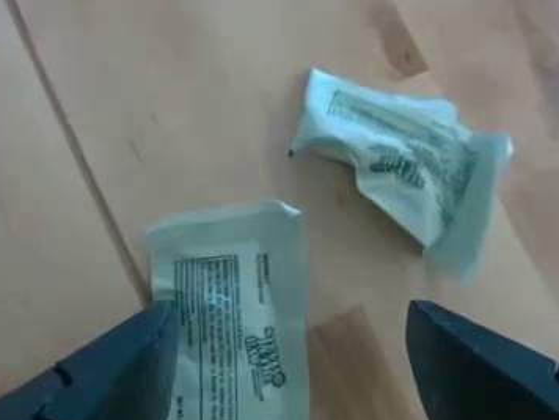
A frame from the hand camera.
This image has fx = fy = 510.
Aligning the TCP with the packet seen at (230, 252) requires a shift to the left.
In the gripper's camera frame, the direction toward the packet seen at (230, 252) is up.
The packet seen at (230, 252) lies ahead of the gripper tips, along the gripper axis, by 0.6 cm.
